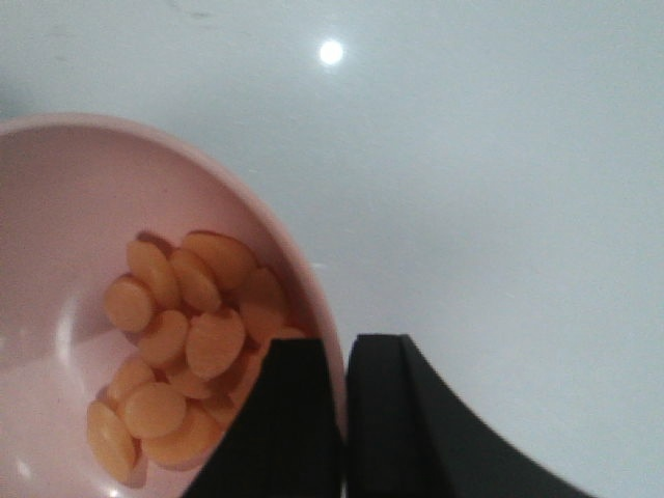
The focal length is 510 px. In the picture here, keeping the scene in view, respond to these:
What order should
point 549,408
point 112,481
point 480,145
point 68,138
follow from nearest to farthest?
point 68,138, point 112,481, point 549,408, point 480,145

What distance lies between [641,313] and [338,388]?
0.206 metres

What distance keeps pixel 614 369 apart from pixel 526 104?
0.472 feet

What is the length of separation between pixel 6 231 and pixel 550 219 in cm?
23.9

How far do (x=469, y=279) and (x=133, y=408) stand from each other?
16.9cm

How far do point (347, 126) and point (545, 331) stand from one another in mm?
152

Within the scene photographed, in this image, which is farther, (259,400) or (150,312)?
(150,312)

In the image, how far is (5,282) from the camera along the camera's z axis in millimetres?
165

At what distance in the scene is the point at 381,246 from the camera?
10.78 inches

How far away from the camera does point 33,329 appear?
174 mm

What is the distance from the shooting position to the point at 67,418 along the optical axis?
173 mm

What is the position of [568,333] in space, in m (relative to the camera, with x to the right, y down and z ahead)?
(0.115, 0.048, 0.255)

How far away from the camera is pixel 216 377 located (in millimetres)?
175

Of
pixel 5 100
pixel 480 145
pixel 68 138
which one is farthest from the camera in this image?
pixel 5 100

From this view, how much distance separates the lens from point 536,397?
0.820ft

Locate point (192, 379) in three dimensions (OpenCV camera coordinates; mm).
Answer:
(-50, 49, 179)

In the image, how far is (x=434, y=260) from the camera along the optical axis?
10.56 inches

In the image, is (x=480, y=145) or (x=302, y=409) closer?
(x=302, y=409)

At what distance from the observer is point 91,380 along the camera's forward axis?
7.08 inches

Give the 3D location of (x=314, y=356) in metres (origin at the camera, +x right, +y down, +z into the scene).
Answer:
(-0.005, 0.027, 0.117)

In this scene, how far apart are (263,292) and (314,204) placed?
0.403 feet

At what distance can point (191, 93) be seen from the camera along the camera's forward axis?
1.016 feet
